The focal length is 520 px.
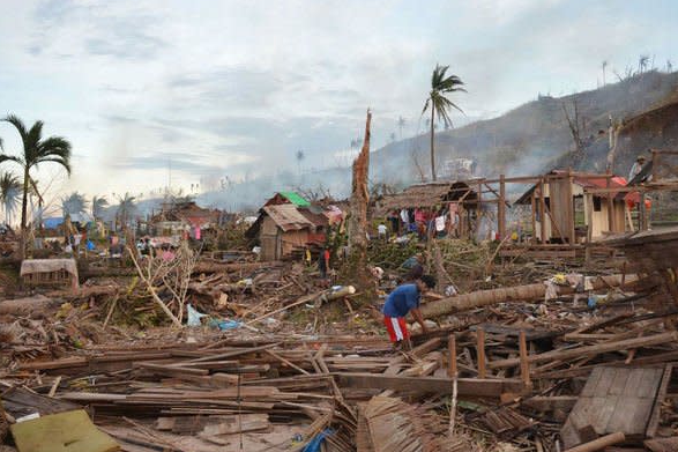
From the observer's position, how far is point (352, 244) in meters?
13.6

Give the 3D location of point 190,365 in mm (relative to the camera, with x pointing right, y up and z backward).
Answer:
(-2212, -2087, -7868)

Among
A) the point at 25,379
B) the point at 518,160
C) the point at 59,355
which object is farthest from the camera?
the point at 518,160

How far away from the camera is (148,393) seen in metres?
7.17

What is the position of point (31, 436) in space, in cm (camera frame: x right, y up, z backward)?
(-323, -222, -564)

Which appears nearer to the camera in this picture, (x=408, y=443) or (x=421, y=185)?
(x=408, y=443)

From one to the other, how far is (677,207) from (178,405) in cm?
2408

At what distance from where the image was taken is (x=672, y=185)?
1240cm

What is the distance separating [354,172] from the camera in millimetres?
12368

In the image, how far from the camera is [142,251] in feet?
80.8

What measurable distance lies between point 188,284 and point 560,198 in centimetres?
1259

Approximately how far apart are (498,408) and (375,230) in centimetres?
1821

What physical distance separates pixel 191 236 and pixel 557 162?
30294 millimetres

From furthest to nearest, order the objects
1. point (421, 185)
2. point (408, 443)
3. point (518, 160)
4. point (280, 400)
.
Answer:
1. point (518, 160)
2. point (421, 185)
3. point (280, 400)
4. point (408, 443)

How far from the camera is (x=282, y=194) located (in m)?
27.2

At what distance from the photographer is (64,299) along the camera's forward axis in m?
15.3

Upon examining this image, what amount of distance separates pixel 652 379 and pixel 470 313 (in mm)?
5697

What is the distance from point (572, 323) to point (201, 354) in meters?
6.32

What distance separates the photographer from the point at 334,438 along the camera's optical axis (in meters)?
5.23

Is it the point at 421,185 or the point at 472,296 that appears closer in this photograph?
the point at 472,296

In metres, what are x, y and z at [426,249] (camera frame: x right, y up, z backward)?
(2.84, -0.75, -16.67)

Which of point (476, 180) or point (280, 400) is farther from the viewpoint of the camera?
point (476, 180)

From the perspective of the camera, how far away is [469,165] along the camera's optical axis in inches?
1801
